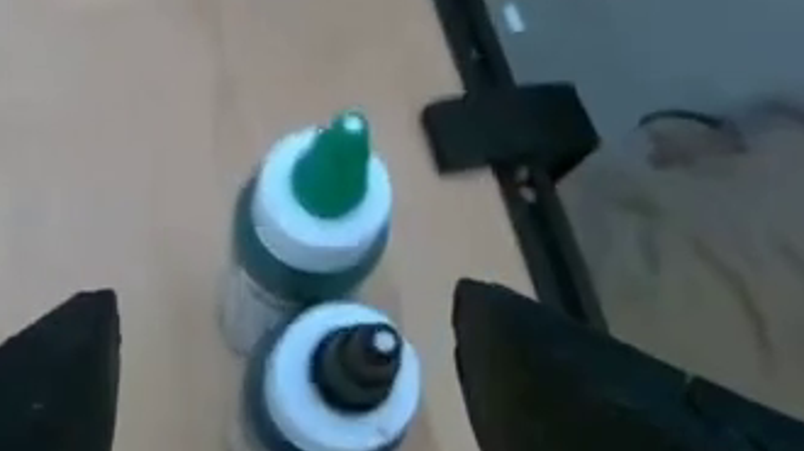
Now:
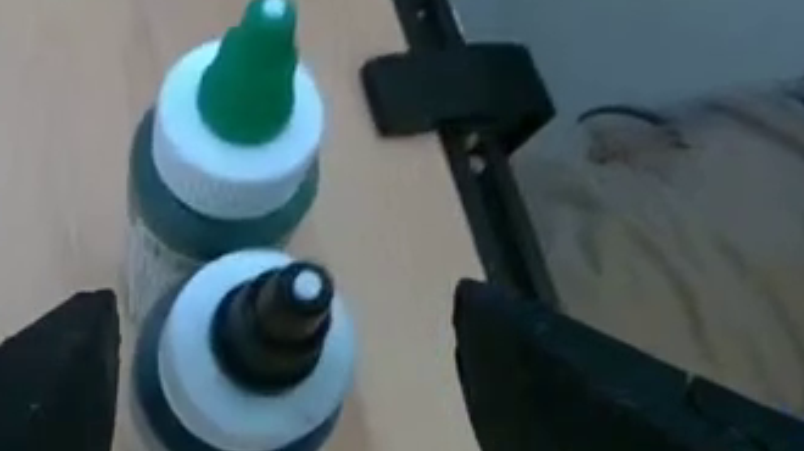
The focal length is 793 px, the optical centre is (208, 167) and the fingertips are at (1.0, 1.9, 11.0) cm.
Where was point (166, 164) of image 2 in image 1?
[266, 231]
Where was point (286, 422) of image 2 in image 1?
[365, 436]
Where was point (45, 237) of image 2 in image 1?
[148, 270]
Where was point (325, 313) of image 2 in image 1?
[397, 356]
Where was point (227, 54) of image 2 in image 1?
[317, 151]
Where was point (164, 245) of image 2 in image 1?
[264, 290]
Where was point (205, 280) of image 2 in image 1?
[303, 325]
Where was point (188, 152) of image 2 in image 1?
[284, 223]
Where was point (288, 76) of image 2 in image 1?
[364, 167]
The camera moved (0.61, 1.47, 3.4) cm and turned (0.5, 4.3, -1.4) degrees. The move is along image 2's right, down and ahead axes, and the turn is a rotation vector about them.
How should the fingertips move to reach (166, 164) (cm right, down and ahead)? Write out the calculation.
Same point in image 1: (266, 231)
Lens distortion: small
With the camera's turn undone = (266, 231) rotated by (-0.5, -4.3, 1.4) degrees = (205, 238)
Shift in y = 238 - 164 = 74 px
Pixels from centre = 238 - 167 = 71 px
Depth = (focal length × move down - pixels from centre × move ahead) / shift = (793 × 1.47 - 71 × 3.4) / 74 = (1165.71 - 241.4) / 74 = 924.31 / 74 = 12.5 cm
Right of the camera = (x - centre x) × depth / focal length = (166 - 208) × 12.5 / 793 = -0.7 cm
Down from the camera = (y - centre y) × depth / focal length = (164 - 167) × 12.5 / 793 = 0.0 cm
Offset = (right, down, depth) - fingertips = (-0.7, 0.0, 12.5) - (1.0, 1.9, 11.0) = (-1.7, -1.9, 1.5) cm
Between the fingers? no
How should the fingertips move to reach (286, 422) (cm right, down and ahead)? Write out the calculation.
Same point in image 1: (365, 436)
Lens distortion: small
With the camera's turn undone = (365, 436) rotated by (-0.5, -4.3, 1.4) degrees = (298, 444)
Shift in y = 444 - 422 = 22 px
Pixels from centre = 444 - 167 = 277 px
Depth = (focal length × move down - pixels from centre × move ahead) / shift = (793 × 1.47 - 277 × 3.4) / 22 = (1165.71 - 941.8) / 22 = 223.91 / 22 = 10.2 cm
Right of the camera = (x - centre x) × depth / focal length = (286 - 208) × 10.2 / 793 = 1.0 cm
Down from the camera = (y - centre y) × depth / focal length = (422 - 167) × 10.2 / 793 = 3.3 cm
Offset = (right, down, depth) - fingertips = (1.0, 3.3, 10.2) - (1.0, 1.9, 11.0) = (0.0, 1.4, -0.8) cm
Between the fingers? maybe
